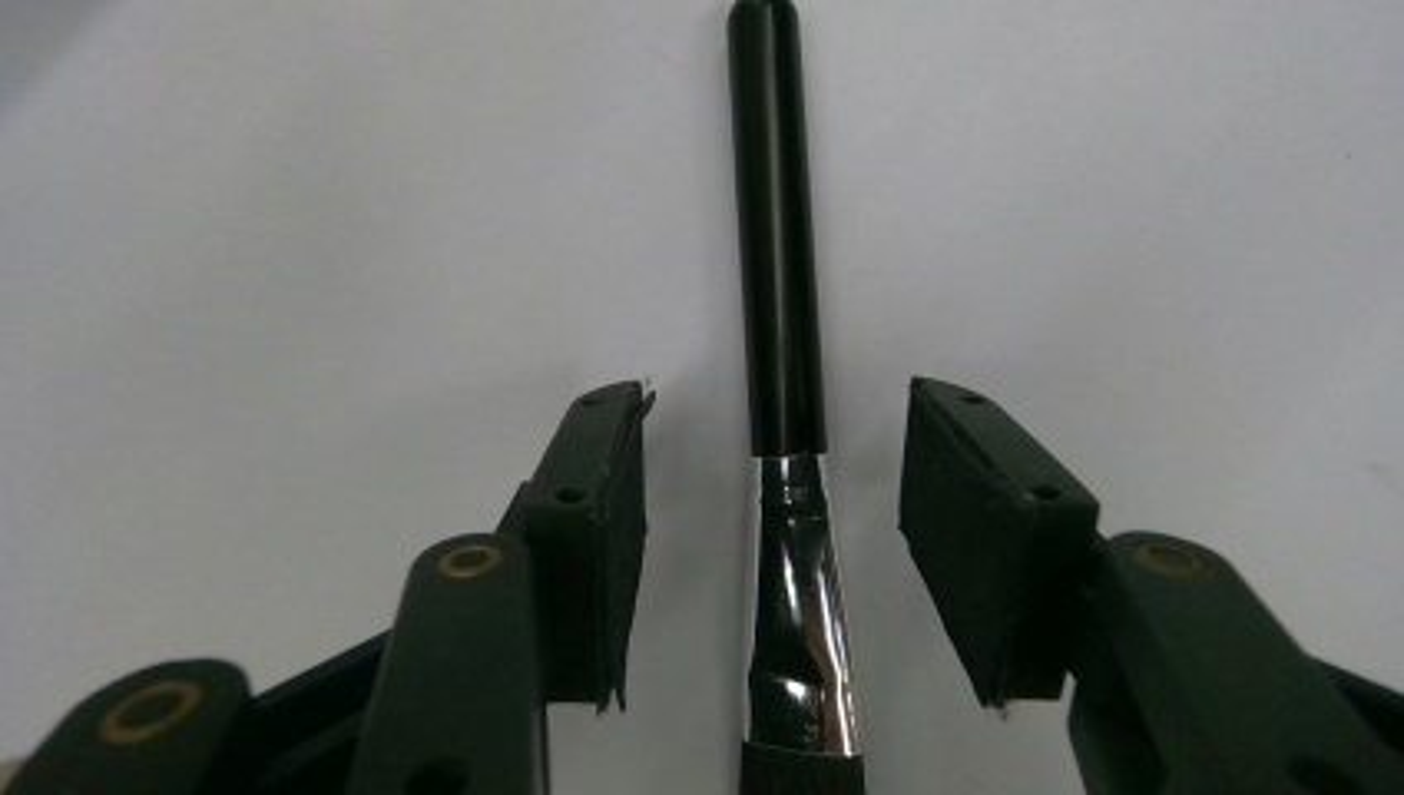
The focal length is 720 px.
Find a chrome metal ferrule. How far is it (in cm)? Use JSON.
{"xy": [802, 717], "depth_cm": 10.5}
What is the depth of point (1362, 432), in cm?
11.6
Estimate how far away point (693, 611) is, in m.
0.12
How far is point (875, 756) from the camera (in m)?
0.12
